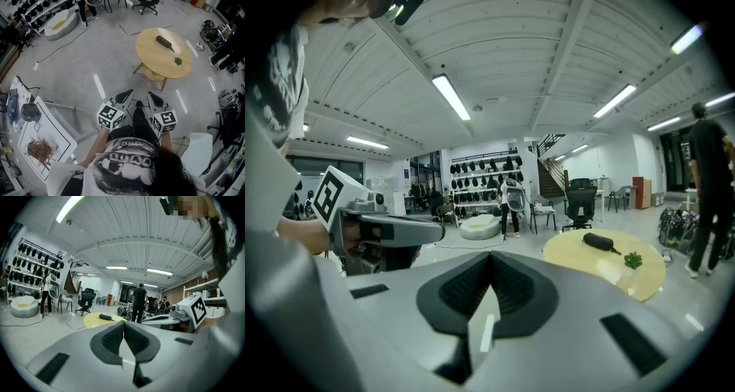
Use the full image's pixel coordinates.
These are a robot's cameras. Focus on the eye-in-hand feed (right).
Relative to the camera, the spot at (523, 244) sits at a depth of 6.3 feet.
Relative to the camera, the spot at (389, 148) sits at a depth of 10.6 feet.
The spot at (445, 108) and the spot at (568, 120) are 11.3 feet apart.
